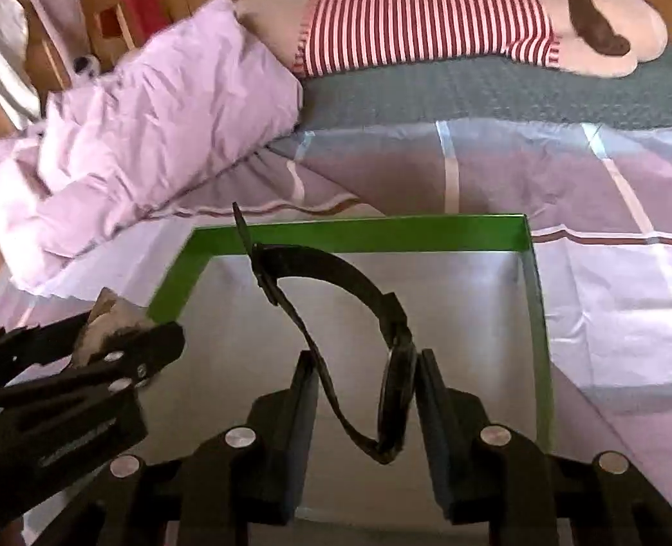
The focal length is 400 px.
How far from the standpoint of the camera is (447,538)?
18.8cm

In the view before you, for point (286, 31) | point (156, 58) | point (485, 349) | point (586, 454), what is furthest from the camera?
point (286, 31)

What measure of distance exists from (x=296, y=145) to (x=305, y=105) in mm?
151

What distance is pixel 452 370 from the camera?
0.865 feet

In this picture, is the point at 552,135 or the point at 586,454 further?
the point at 552,135

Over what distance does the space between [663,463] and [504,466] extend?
22.0 cm

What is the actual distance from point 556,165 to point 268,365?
0.373m

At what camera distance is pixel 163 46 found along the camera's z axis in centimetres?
52.6

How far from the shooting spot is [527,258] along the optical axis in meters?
0.240

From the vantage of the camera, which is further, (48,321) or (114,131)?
(114,131)

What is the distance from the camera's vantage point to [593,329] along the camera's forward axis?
9.90 inches

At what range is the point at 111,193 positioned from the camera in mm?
466

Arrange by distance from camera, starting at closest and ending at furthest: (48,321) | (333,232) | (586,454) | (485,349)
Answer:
(586,454) < (485,349) < (333,232) < (48,321)

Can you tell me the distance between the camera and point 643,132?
1.268 ft

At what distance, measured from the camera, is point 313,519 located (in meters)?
0.209

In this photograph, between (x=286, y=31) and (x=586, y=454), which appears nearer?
(x=586, y=454)

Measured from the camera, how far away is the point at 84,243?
477mm

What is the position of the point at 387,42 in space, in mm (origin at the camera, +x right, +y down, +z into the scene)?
(96, -459, 692)

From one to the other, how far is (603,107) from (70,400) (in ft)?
2.248

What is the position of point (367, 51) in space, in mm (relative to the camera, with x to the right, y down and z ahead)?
(56, -444, 707)

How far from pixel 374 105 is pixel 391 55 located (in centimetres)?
21.1

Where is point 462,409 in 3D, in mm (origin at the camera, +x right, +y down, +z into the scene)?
(29, 33, 87)

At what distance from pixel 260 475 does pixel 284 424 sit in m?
0.015
